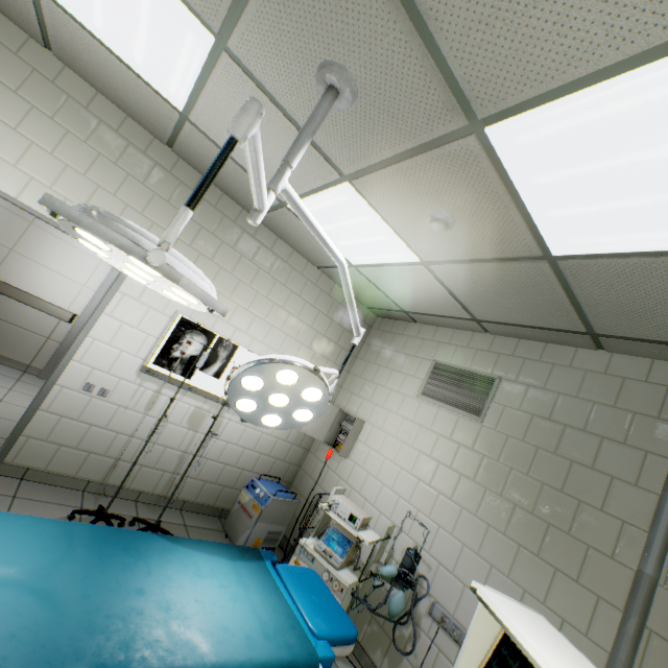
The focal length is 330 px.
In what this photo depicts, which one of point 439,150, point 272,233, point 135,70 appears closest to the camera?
point 439,150

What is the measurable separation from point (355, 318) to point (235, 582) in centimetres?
167

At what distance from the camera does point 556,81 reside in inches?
47.6

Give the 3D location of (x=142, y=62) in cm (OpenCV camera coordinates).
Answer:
(-129, -183, 224)

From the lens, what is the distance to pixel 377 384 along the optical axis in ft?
14.5

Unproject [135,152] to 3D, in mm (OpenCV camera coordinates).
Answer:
(-1855, -1689, 3115)

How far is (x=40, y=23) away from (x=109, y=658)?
3825mm

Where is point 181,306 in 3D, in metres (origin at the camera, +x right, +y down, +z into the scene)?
(-1.61, -0.29, 3.52)

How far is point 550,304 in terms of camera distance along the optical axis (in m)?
2.52

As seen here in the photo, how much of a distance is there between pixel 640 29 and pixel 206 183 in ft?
4.45

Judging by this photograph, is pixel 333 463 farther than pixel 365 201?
Yes

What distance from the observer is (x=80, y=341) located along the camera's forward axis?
10.1 feet

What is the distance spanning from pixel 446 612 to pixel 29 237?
7.13 metres

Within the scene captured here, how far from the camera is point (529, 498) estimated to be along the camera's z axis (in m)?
2.65

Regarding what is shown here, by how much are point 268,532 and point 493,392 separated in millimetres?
2781

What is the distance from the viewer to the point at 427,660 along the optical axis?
103 inches

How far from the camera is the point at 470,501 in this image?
2939mm

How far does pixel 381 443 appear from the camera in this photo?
3.91 meters

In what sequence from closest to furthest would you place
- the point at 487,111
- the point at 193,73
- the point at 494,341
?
the point at 487,111 < the point at 193,73 < the point at 494,341

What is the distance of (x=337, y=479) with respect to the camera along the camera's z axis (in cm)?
411

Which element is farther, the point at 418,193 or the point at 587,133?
the point at 418,193

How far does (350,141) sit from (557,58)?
42.9 inches

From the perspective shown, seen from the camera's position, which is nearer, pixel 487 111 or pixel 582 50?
pixel 582 50
